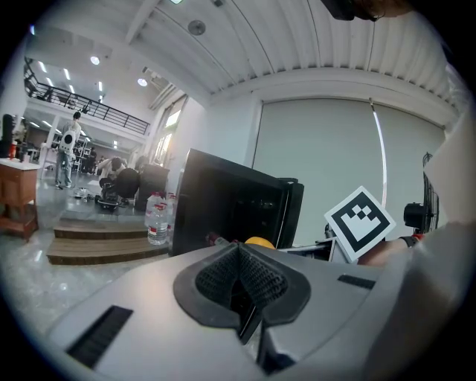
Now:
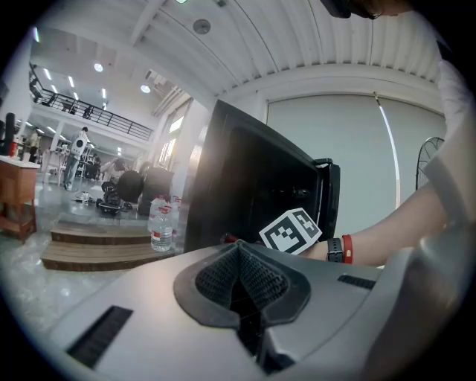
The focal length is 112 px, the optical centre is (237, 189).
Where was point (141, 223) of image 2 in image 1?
[138, 218]
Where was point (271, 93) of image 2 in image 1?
[266, 94]
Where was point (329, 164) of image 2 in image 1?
[293, 183]
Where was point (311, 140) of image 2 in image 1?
[301, 143]
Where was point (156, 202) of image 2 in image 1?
[152, 198]
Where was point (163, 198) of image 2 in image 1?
[158, 195]
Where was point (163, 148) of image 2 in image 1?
[160, 143]
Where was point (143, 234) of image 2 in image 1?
[140, 229]
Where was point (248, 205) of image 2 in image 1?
[230, 209]
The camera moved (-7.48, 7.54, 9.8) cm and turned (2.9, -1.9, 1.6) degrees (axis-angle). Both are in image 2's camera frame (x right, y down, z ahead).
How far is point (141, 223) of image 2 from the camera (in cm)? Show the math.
In image 1: (138, 218)
Lens distortion: too large to triangulate
Estimated depth ≈ 143.4 cm
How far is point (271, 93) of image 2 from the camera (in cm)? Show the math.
In image 1: (266, 94)
Lens distortion: too large to triangulate
Estimated depth ≈ 161.1 cm
